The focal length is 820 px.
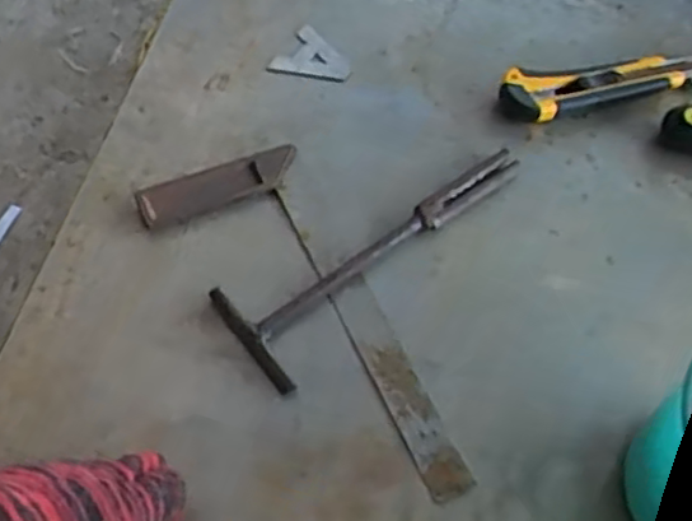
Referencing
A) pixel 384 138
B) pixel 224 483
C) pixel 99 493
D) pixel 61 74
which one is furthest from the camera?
pixel 61 74

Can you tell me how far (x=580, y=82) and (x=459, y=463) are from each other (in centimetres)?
30.4

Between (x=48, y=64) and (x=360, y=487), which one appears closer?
(x=360, y=487)

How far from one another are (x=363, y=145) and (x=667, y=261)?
0.725 feet

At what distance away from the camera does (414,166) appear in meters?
0.571

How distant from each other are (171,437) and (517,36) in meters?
0.412

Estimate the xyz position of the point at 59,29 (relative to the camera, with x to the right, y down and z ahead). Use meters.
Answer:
(-0.556, -0.446, 1.581)

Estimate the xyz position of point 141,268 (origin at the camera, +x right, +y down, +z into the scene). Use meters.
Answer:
(-0.128, 0.005, 0.511)

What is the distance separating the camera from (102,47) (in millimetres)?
1581

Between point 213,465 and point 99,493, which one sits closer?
point 99,493

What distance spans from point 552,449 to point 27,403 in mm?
303

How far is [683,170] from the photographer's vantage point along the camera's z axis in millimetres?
601

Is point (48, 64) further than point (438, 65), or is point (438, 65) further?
point (48, 64)

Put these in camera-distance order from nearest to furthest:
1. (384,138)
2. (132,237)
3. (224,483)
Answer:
(224,483) < (132,237) < (384,138)

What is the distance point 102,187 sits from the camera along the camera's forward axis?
537 millimetres

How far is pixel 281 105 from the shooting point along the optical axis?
1.920 ft

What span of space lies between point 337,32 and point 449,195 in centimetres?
17.2

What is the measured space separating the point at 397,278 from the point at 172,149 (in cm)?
17.5

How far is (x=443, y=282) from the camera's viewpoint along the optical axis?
1.740 ft

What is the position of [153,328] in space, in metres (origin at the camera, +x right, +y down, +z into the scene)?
(-0.116, 0.041, 0.491)

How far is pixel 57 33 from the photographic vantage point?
156.9cm

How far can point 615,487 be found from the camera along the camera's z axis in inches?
18.49

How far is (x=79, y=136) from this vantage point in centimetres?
143.3
